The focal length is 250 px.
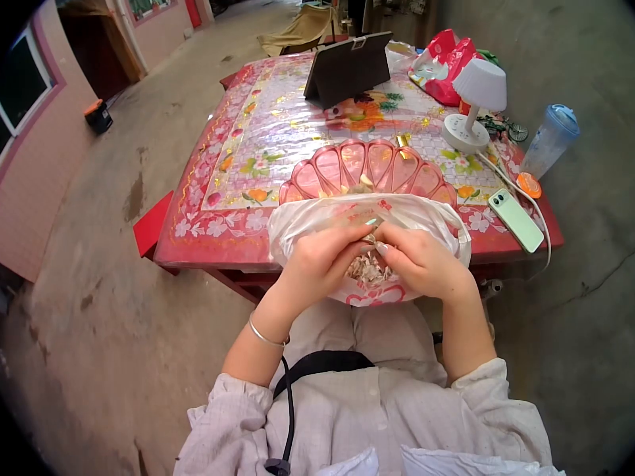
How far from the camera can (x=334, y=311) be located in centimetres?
50.6

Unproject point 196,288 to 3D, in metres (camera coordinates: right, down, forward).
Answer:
(-0.573, 0.238, 1.038)

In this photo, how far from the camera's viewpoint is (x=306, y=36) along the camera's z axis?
148.2cm

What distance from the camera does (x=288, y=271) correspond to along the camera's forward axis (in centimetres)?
25.8

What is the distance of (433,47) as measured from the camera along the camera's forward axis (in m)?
0.58

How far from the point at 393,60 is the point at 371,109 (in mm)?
342

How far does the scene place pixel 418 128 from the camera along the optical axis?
0.55 m

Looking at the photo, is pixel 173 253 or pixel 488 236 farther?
pixel 173 253

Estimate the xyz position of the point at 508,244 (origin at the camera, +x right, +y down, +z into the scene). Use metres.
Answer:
(0.385, 0.017, 0.383)

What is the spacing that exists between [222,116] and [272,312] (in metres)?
0.68

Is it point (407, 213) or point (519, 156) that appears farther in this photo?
point (519, 156)

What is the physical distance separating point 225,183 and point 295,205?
28.5cm

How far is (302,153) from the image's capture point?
0.55m

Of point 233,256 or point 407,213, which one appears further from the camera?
point 233,256

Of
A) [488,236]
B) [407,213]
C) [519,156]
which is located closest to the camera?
[407,213]

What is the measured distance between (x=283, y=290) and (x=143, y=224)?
39.09 inches

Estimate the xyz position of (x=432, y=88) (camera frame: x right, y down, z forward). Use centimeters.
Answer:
(34.5, -45.9, 58.7)

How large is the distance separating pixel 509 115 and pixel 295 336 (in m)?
0.85

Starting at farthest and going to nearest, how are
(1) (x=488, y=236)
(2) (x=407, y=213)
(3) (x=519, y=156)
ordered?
1. (3) (x=519, y=156)
2. (1) (x=488, y=236)
3. (2) (x=407, y=213)

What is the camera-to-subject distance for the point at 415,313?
0.46m

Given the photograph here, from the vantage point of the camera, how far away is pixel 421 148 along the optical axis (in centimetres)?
51.3

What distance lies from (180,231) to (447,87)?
0.81 m

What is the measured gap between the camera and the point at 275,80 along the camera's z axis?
750 millimetres
